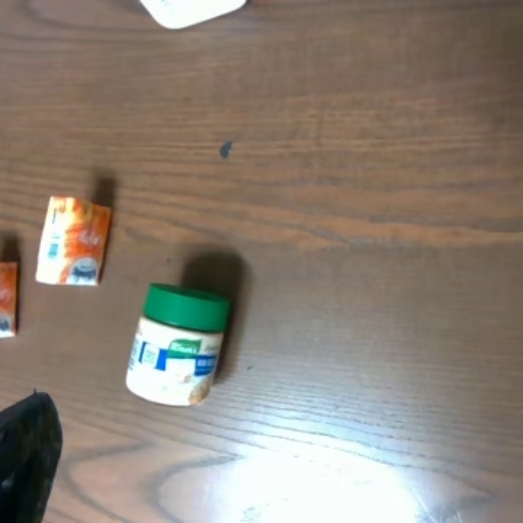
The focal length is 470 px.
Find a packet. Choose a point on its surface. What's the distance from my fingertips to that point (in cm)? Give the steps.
Where the fingertips would meet: pixel (288, 432), depth ≈ 9.5 cm
Packet: pixel (76, 231), depth ≈ 40.4 cm
Ahead = object depth - fingertip depth = 40.4 - 9.5 = 30.9 cm
Right of the fingertips ≈ -18.3 cm
Down from the fingertips ≈ -5.8 cm
Total distance = √(ahead² + right² + down²) = √(30.9² + (-18.3)² + (-5.8)²) = 36.4 cm
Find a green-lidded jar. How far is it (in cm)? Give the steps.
Pixel: (185, 313)
Opposite edges: (135, 335), (216, 356)
Size in the image = √((216 - 135)² + (356 - 335)²) = 84 px
Actual size ≈ 6.3 cm
Distance = focal length · actual size / size in the image = 470 · 6.3 / 84 = 35.2 cm
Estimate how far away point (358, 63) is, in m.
0.389
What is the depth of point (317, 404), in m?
0.379
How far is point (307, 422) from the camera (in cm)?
38.0
